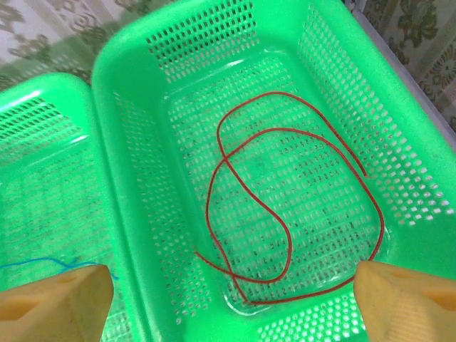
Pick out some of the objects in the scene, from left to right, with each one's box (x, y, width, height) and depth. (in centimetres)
1. green plastic basket: [0, 74, 133, 267]; 36.4 cm
2. green plastic basket: [93, 0, 363, 341]; 36.6 cm

